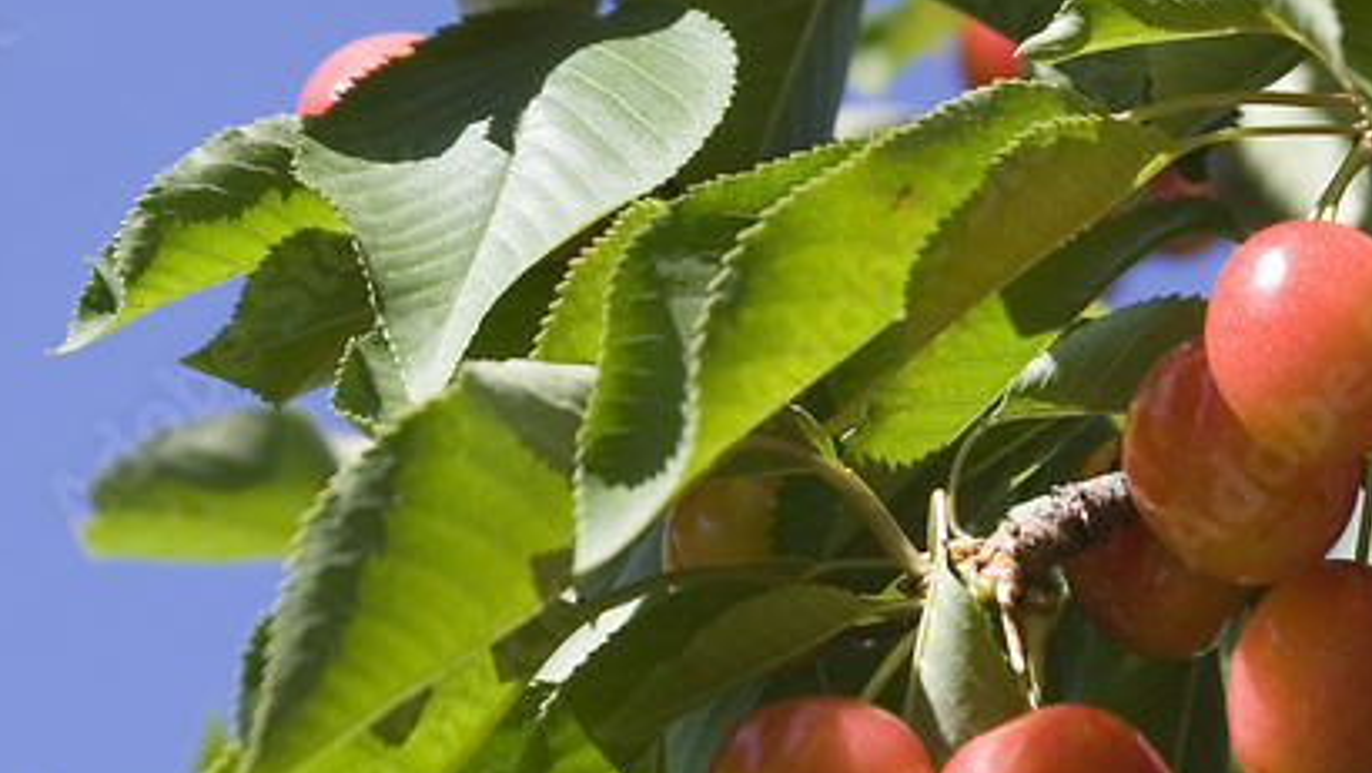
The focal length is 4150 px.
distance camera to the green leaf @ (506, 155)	37 cm
